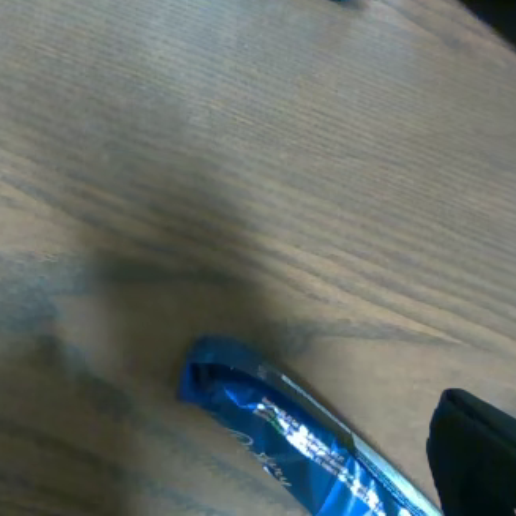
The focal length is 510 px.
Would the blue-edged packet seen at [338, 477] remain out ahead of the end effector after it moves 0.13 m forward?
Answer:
no
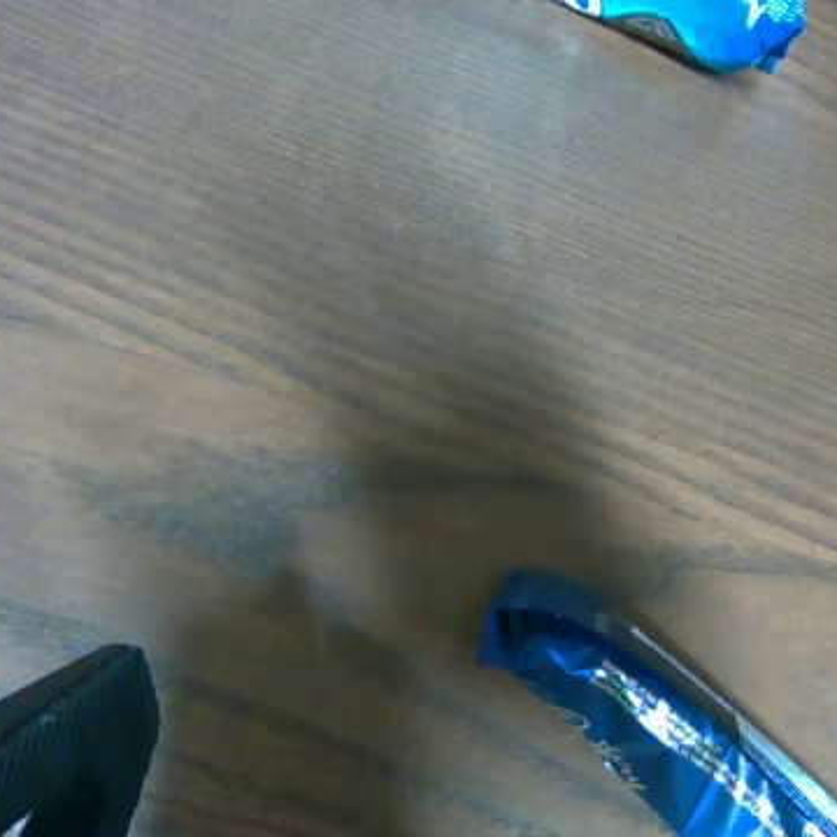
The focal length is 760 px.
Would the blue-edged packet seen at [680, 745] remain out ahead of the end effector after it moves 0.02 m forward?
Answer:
yes
